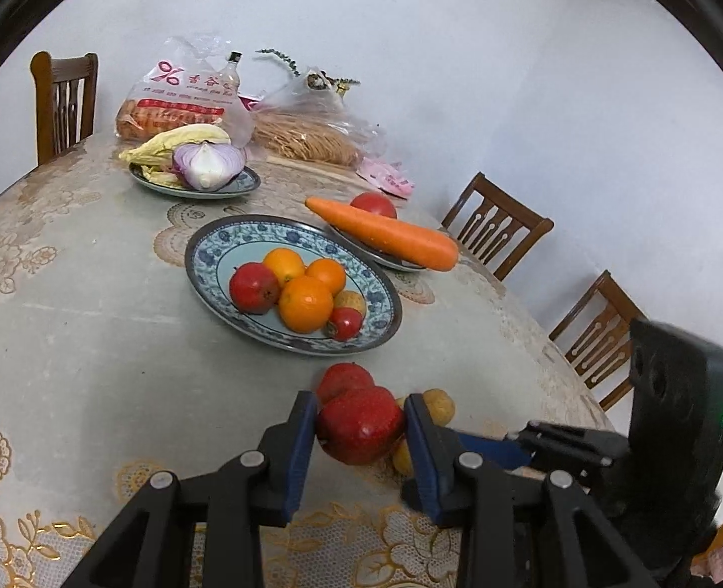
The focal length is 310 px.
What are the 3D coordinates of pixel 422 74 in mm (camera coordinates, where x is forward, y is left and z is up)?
(1059, -260, 951)

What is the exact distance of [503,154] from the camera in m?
1.33

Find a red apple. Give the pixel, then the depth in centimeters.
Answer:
(360,431), 9.8 centimeters

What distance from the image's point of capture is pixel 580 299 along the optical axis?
899mm

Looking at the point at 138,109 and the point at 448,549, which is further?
the point at 138,109

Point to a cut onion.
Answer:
(207, 162)

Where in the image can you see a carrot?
[386,235]

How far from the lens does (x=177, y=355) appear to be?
146 mm

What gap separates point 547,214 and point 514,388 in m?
1.18

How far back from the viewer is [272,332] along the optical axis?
18.3 cm

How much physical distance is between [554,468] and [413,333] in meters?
0.17

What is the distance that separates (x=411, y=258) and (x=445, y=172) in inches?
50.89

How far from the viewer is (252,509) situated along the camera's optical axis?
5.8cm

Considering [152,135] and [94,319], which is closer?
[94,319]

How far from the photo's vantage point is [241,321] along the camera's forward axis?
174mm

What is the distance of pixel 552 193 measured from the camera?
1.12 metres

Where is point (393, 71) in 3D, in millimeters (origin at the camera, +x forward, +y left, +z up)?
(1019, -131, 923)

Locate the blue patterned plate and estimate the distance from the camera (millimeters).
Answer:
(210,250), 219 millimeters

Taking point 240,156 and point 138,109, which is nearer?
point 240,156

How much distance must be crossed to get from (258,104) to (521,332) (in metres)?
0.75

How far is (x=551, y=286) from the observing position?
1.10 metres
